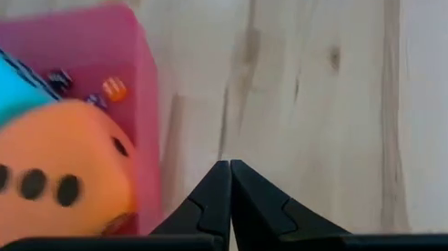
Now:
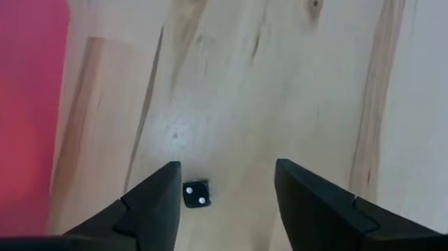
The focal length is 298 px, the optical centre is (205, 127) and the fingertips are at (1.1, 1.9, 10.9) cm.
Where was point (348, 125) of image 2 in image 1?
[373, 146]
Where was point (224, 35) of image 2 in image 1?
[273, 87]
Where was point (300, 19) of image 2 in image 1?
[327, 69]
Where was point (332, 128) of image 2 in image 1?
[362, 150]
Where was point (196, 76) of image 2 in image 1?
[256, 120]
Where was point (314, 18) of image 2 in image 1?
[336, 67]
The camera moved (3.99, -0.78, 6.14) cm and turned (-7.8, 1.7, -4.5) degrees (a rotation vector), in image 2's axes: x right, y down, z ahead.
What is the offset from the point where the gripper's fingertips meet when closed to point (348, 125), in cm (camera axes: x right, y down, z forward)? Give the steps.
Same point in image 1: (373, 146)
Lens distortion: small, but the parallax is too slight for a reliable depth
Depth ≈ 16.3 cm
Right of the camera = (x − centre x) × depth / focal length = (348 − 205) × 16.3 / 298 = 7.8 cm
Down from the camera = (y − centre y) × depth / focal length = (125 − 127) × 16.3 / 298 = -0.1 cm
From the fingertips = (right, down, depth) − fingertips = (7.8, -0.1, 16.3) − (1.1, 1.9, 10.9) = (6.7, -2.0, 5.4) cm
Between the fingers? no
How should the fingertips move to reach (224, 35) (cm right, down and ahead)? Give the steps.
Same point in image 1: (273, 87)
Lens distortion: small
Without the rotation = (273, 87) rotated by (7.8, -1.7, 4.5) degrees = (270, 50)
Parallax in x = 270 − 224 = 46 px
Pixels from centre = 270 − 205 = 65 px
Depth = (focal length × move right − pixels from centre × move ahead) / parallax = (298 × 3.99 − 65 × 6.14) / 46 = (1189.02 − 399.1) / 46 = 789.92 / 46 = 17.2 cm
Right of the camera = (x − centre x) × depth / focal length = (224 − 205) × 17.2 / 298 = 1.1 cm
Down from the camera = (y − centre y) × depth / focal length = (35 − 127) × 17.2 / 298 = -5.3 cm
From the fingertips = (right, down, depth) − fingertips = (1.1, -5.3, 17.2) − (1.1, 1.9, 10.9) = (0.0, -7.2, 6.3) cm
Between the fingers? no
